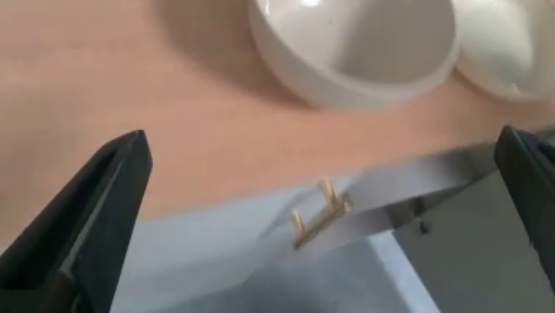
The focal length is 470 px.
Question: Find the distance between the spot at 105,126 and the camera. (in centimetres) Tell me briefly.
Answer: Depth: 24.2 centimeters.

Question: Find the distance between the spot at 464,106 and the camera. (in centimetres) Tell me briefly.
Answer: Depth: 32.9 centimeters.

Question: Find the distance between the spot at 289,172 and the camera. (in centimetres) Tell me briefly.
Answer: Depth: 26.1 centimeters.

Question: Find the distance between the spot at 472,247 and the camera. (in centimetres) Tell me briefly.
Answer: Depth: 83.3 centimeters.

